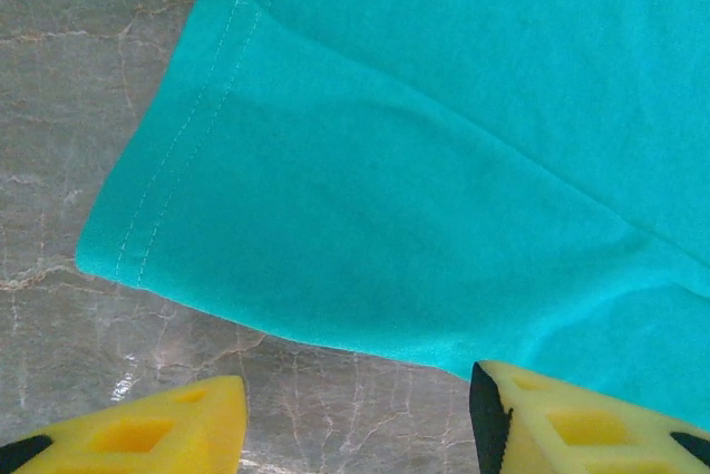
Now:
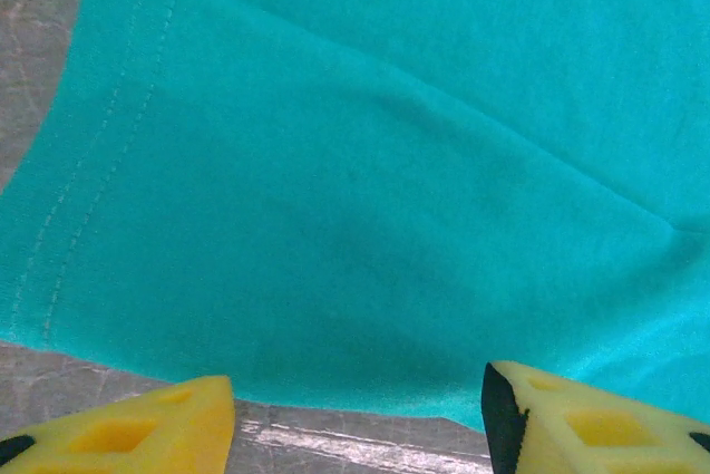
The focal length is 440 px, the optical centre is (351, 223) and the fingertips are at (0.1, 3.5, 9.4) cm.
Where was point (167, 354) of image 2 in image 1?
[228, 294]
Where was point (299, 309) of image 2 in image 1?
[328, 267]
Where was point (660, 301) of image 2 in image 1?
[611, 277]
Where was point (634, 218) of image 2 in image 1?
[592, 210]
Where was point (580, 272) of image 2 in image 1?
[549, 250]
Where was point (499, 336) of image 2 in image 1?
[483, 295]
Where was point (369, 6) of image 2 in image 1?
[387, 40]
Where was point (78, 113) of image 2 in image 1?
[171, 110]
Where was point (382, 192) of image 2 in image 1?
[396, 180]
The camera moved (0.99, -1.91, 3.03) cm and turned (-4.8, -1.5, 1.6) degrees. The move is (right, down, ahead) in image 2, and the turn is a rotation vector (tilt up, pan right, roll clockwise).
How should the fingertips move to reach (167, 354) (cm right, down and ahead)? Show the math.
In image 1: (228, 294)
Lens distortion: small
Corrected for the turn = (228, 294) rotated by (4.8, 1.5, -1.6) degrees = (243, 259)
Parallax in y = 259 - 354 = -95 px
Pixels from centre = 259 - 223 = 36 px
Depth = (focal length * move down - pixels from centre * move ahead) / parallax = (440 * (-1.91) - 36 * 3.03) / (-95) = (-840.4 - 109.08) / (-95) = -949.48 / (-95) = 10.0 cm
Right of the camera = (x - centre x) * depth / focal length = (167 - 351) * 10.0 / 440 = -4.2 cm
Down from the camera = (y - centre y) * depth / focal length = (354 - 223) * 10.0 / 440 = 3.0 cm
Offset = (right, down, depth) - fingertips = (-4.2, 3.0, 10.0) - (0.1, 3.5, 9.4) = (-4.3, -0.5, 0.6) cm
Between the fingers? maybe
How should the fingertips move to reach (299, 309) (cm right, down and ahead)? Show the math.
In image 1: (328, 267)
Lens distortion: small
Corrected for the turn = (328, 267) rotated by (4.8, 1.5, -1.6) degrees = (340, 230)
Parallax in y = 230 - 309 = -79 px
Pixels from centre = 230 - 223 = 7 px
Depth = (focal length * move down - pixels from centre * move ahead) / parallax = (440 * (-1.91) - 7 * 3.03) / (-79) = (-840.4 - 21.21) / (-79) = -861.61 / (-79) = 10.9 cm
Right of the camera = (x - centre x) * depth / focal length = (299 - 351) * 10.9 / 440 = -1.3 cm
Down from the camera = (y - centre y) * depth / focal length = (309 - 223) * 10.9 / 440 = 2.1 cm
Offset = (right, down, depth) - fingertips = (-1.3, 2.1, 10.9) - (0.1, 3.5, 9.4) = (-1.4, -1.4, 1.5) cm
Between the fingers? no
